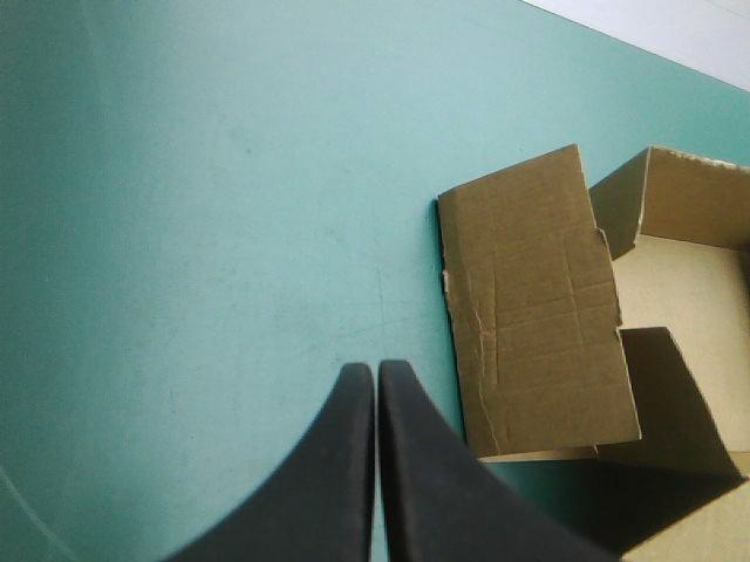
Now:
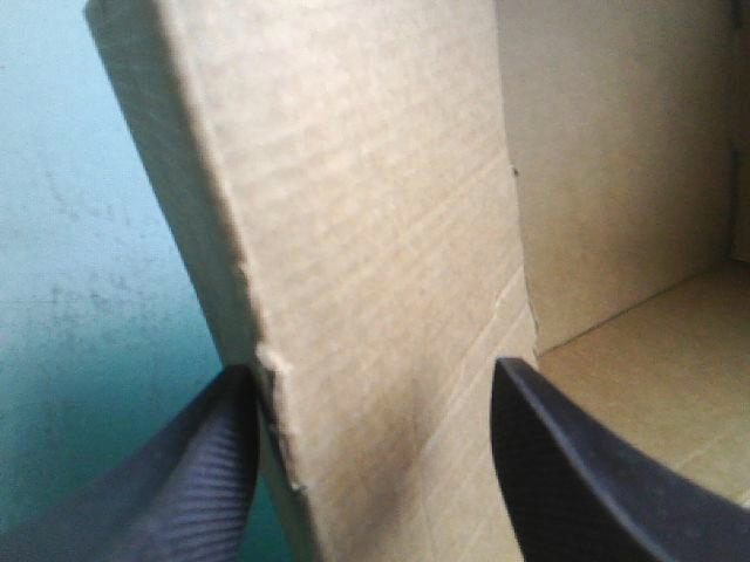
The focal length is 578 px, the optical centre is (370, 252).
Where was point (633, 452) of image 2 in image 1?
on the gripper
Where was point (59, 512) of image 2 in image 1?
on the gripper
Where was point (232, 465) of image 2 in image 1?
on the gripper
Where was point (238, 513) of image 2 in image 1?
on the gripper
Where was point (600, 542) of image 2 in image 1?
on the gripper
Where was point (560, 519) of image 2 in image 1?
on the gripper
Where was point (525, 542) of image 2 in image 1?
on the gripper
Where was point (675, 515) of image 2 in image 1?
on the gripper
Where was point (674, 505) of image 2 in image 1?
on the gripper
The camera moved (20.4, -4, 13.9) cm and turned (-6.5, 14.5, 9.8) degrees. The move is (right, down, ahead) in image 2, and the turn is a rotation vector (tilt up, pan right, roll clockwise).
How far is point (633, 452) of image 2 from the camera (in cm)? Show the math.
In image 1: it moves with the camera, so can't triangulate
Depth by eye ≈ 8.2 cm
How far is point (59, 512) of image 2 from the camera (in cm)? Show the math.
In image 1: it moves with the camera, so can't triangulate
Depth by eye ≈ 6.9 cm
